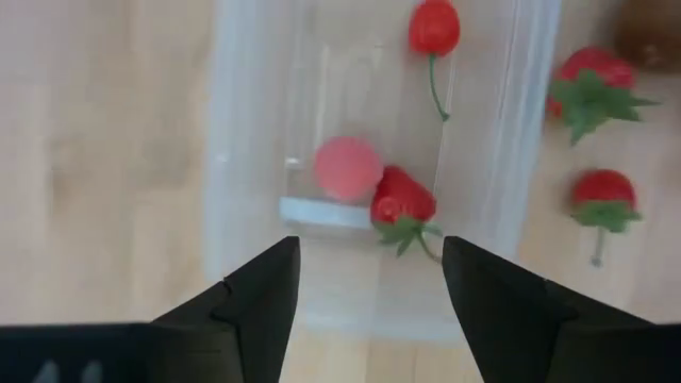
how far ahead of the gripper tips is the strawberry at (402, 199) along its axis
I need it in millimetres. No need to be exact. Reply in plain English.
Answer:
Around 50 millimetres to go.
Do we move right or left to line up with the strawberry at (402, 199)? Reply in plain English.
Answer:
Right.
